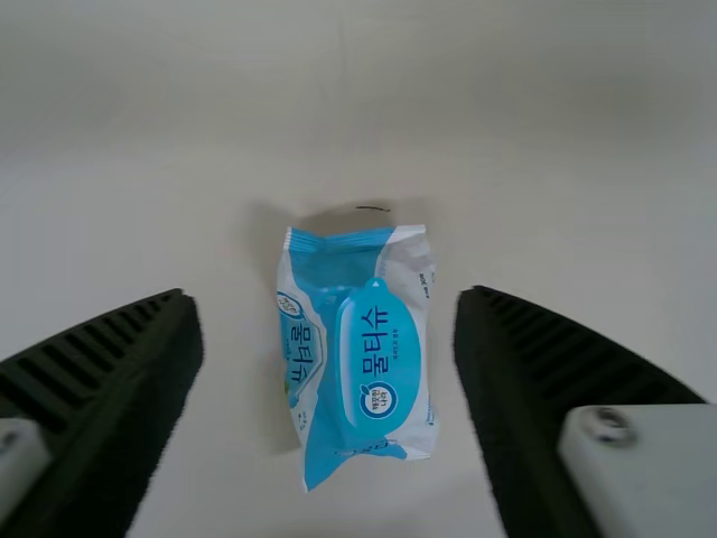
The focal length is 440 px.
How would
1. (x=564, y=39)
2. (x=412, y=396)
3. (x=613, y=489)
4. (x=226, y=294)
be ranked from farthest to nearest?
1. (x=564, y=39)
2. (x=226, y=294)
3. (x=412, y=396)
4. (x=613, y=489)

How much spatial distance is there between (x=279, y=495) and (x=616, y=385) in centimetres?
23.9

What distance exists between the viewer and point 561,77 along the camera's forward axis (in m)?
0.314

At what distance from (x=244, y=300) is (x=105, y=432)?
0.183 m

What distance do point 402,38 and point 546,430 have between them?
267 millimetres

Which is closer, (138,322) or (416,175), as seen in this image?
(138,322)

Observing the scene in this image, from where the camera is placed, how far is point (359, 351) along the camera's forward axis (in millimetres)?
216

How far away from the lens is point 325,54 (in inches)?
10.38

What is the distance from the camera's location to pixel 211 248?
0.812ft

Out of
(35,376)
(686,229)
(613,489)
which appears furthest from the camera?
(686,229)

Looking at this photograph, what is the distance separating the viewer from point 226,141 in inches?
9.78

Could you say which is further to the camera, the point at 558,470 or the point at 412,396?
the point at 412,396

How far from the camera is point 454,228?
293 mm

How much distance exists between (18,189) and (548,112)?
0.330 meters

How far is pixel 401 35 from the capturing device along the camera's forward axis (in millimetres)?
278

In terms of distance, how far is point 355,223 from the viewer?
0.272 m

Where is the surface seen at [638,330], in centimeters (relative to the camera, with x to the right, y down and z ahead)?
(22.3, 5.4, 34.6)

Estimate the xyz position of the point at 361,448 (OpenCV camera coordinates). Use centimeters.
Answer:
(0.1, 10.2, 23.7)

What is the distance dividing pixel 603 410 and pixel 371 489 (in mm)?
248

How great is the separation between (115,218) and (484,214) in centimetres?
22.7

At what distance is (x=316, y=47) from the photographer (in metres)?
0.262

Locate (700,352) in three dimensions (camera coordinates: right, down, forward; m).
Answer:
(0.291, 0.077, 0.368)

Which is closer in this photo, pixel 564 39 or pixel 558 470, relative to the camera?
pixel 558 470
